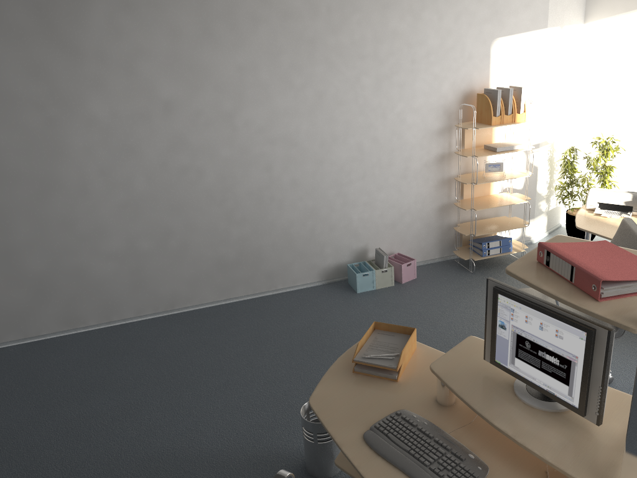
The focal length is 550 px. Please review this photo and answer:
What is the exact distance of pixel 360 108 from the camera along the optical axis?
4864 millimetres

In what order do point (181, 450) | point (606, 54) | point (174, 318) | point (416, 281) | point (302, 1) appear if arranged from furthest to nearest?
point (606, 54), point (416, 281), point (174, 318), point (302, 1), point (181, 450)

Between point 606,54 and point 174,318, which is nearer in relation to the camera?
point 174,318

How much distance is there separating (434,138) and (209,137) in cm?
208

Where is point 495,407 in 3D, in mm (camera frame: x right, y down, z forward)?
(671, 641, 2092)

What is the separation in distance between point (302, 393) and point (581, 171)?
13.9 ft

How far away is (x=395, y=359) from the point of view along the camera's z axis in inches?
102

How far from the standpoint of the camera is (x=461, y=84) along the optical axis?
507 cm

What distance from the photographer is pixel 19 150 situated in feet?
13.8

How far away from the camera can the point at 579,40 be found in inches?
222

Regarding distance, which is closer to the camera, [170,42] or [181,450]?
[181,450]

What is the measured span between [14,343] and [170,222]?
164 cm

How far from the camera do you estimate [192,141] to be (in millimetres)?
4538

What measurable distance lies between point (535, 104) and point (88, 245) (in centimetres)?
431

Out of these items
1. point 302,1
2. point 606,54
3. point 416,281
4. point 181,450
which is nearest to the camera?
point 181,450

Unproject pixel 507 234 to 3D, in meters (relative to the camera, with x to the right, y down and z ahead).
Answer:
(1.98, -0.04, 5.76)

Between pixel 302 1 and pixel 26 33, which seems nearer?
pixel 26 33

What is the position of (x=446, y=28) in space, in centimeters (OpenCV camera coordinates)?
(113, -185, 485)

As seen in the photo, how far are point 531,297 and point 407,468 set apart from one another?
0.78 meters

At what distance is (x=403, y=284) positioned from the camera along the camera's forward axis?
5.17 meters

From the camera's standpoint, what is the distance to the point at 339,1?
178 inches

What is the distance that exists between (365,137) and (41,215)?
9.13 feet

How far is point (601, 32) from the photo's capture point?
554cm
